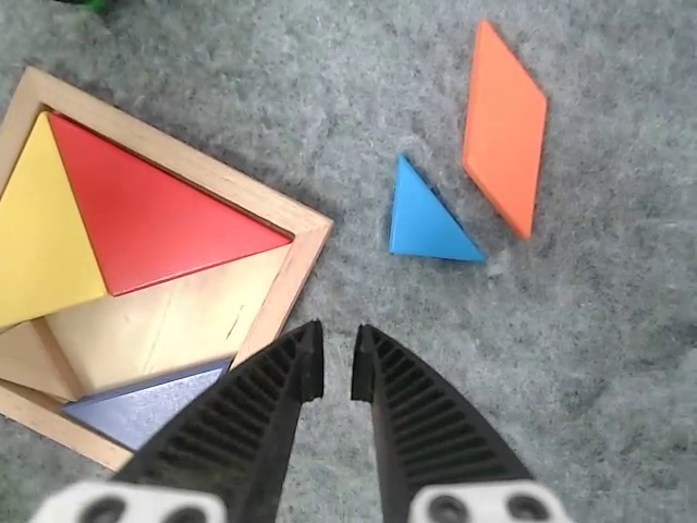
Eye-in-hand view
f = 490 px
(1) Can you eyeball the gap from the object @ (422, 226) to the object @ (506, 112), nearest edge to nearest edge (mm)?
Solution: 13
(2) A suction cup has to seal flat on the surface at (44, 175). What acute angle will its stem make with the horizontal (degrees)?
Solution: 88
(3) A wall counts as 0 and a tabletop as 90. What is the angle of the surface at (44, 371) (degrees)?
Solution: 86
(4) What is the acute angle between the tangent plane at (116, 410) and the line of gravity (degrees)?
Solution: 85
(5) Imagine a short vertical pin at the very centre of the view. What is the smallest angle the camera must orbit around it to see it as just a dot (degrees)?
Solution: 6
